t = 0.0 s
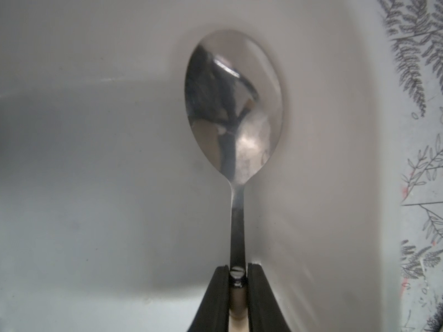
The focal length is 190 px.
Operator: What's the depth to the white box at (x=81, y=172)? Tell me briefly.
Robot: Somewhere near 9.0 cm.
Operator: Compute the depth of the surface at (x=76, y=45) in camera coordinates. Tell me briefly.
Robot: Approximately 8.4 cm.
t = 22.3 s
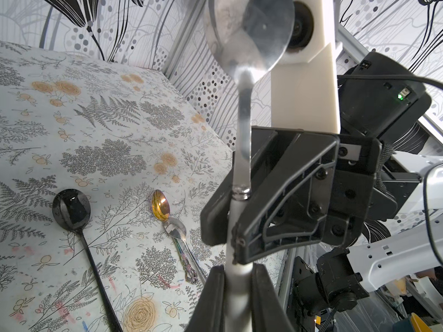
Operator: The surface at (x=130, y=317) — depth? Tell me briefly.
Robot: Looks like 24.0 cm.
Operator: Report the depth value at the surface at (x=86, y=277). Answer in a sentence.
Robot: It's about 24.2 cm away.
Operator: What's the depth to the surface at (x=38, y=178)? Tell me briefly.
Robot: 28.1 cm.
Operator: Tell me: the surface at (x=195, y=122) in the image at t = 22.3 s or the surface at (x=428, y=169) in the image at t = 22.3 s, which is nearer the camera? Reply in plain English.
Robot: Closer: the surface at (x=428, y=169) in the image at t = 22.3 s
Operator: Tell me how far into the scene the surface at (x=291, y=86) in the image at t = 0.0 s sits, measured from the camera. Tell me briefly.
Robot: Depth: 9.3 cm.
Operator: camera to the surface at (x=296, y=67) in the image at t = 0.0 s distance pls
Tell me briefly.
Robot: Maybe 9.2 cm.
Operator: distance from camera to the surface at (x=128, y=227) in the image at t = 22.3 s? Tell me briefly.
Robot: Estimated at 30.7 cm.
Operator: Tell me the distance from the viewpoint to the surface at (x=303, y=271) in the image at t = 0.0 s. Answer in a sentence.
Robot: I'd say 10.6 cm.
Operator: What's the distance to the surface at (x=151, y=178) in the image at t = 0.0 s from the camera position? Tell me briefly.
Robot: Roughly 9.3 cm from the viewpoint.
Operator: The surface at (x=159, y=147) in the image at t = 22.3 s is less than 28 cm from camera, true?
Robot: no
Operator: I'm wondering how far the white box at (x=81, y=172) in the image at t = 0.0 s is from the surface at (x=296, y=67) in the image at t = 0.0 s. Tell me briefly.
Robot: About 11.3 cm, straight-line.
